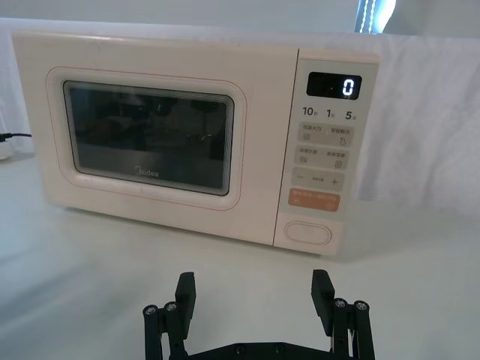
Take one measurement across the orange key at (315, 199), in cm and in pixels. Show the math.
True size ≈ 5.8 cm
Endpoints: (288, 195), (338, 203)
Size in pixels = √((338 - 288)² + (203 - 195)²) = 51 px
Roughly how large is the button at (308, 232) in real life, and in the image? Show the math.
True size ≈ 5.8 cm
Endpoints: (284, 229), (331, 236)
Size in pixels = √((331 - 284)² + (236 - 229)²) = 48 px
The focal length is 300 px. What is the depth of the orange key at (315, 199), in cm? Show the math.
Distance = focal length × true size / size in pixels = 300 × 5.8 / 51 = 34.1 cm
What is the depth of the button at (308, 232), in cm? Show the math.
Distance = focal length × true size / size in pixels = 300 × 5.8 / 48 = 36.2 cm
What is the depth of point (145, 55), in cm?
32.3
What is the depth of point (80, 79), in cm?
35.1
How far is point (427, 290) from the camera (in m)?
0.351
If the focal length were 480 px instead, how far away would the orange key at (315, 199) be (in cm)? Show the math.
Distance = focal length × true size / size in pixels = 480 × 5.8 / 51 = 54.6 cm
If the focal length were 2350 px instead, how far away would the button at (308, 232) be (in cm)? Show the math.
Distance = focal length × true size / size in pixels = 2350 × 5.8 / 48 = 284.0 cm
